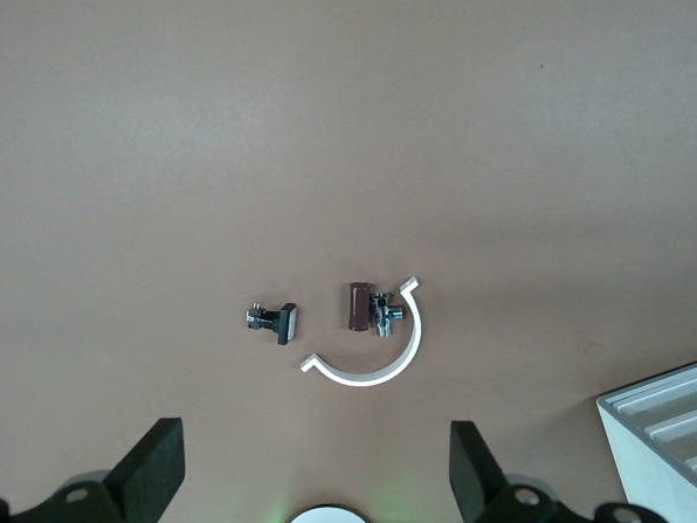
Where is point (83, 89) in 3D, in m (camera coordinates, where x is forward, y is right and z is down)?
(0.565, -0.331, -0.215)

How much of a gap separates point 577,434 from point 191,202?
25.38 inches

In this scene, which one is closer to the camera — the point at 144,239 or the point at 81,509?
the point at 81,509

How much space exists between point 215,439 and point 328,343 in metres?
0.227

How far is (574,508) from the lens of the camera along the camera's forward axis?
2.267 ft

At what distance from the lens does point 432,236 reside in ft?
1.982

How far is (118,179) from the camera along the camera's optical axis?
0.587m

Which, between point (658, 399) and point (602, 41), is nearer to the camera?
point (602, 41)

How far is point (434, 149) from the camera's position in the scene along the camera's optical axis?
58.2 cm

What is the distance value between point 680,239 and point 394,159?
39.9cm

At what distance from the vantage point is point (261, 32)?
1.814 feet

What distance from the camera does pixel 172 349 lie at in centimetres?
63.4

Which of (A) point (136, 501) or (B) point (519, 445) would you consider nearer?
(A) point (136, 501)

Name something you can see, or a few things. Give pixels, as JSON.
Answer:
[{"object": "white ring", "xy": [368, 379]}]

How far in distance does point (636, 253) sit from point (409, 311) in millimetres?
315

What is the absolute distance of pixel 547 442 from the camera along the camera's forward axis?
66.8 cm

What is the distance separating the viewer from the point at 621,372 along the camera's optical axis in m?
0.646

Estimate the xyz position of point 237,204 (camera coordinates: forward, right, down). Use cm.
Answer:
(59.4, -14.5, -7.5)
